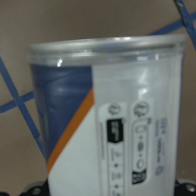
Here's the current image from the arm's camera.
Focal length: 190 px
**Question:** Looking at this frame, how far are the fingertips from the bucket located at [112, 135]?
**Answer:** About 0.079 m.

